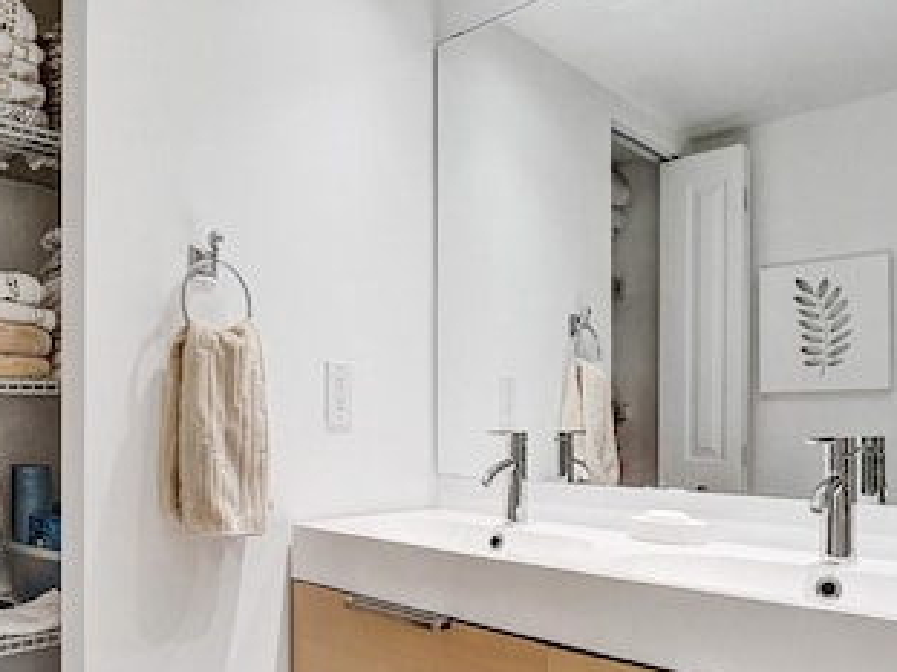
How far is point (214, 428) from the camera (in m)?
1.438
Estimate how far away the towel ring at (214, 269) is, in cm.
151.0
